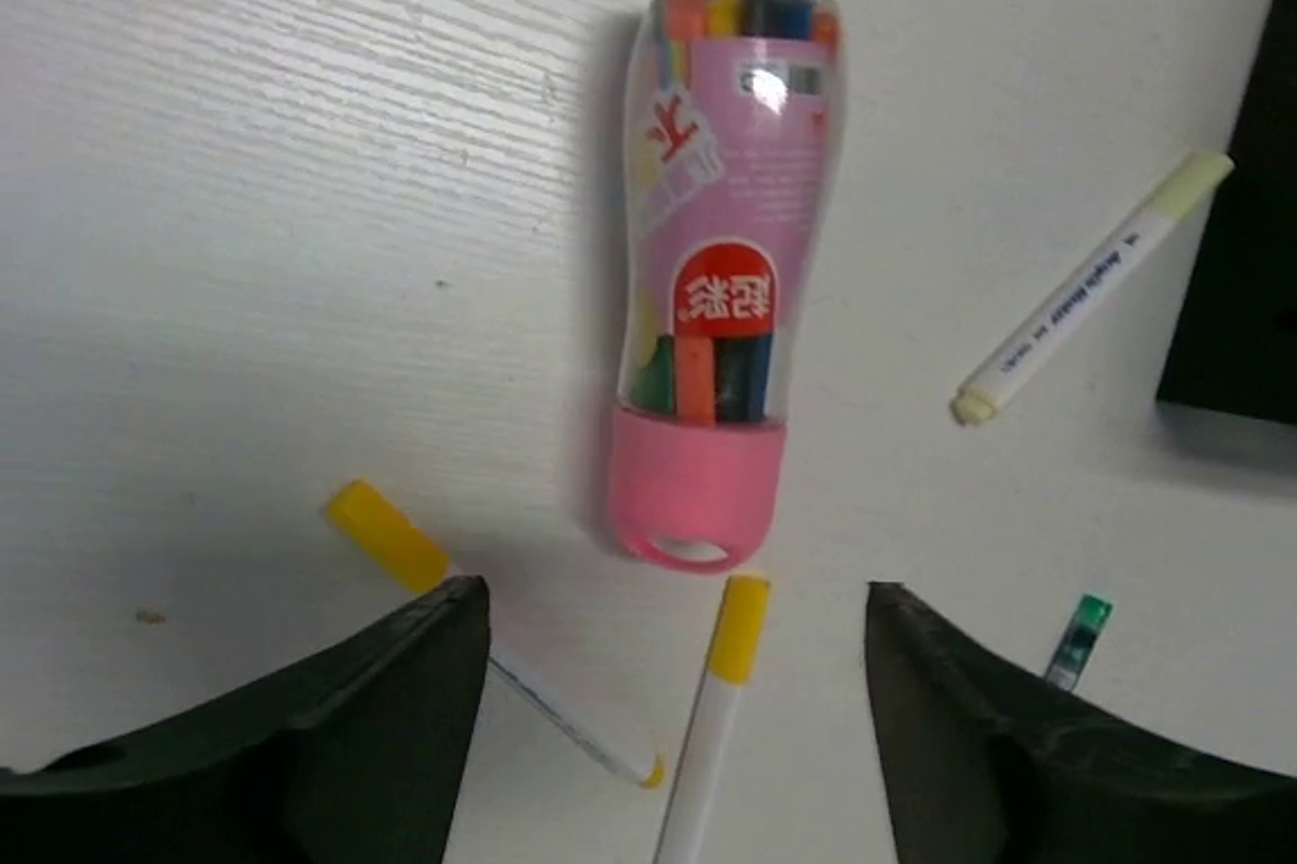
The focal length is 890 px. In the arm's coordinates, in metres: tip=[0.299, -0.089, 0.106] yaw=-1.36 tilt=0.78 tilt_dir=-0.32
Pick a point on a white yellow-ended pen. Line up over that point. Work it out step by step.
White yellow-ended pen: at (1201, 174)
Going straight down, the gripper lands at: (529, 491)
Gap right in the image ≈ 0.221 m
Gap up in the image ≈ 0.088 m
Image right, in the arm's axes = (cos(yaw), sin(yaw)) = (cos(-1.36), sin(-1.36)) = (0.209, -0.978)
Image up, in the arm's axes = (-sin(yaw), cos(yaw)) = (0.978, 0.209)
Move = gap right × image right + gap up × image up = 0.221 × (0.209, -0.978) + 0.088 × (0.978, 0.209) = (0.132, -0.198) m
Target = tip + move = (0.299, -0.089) + (0.132, -0.198) = (0.431, -0.287) m
Distance to move = √(0.132² + (-0.198)²) = 0.238 m
Already lined up (within 0.02 m)? 0.238 ≥ 0.02, so no
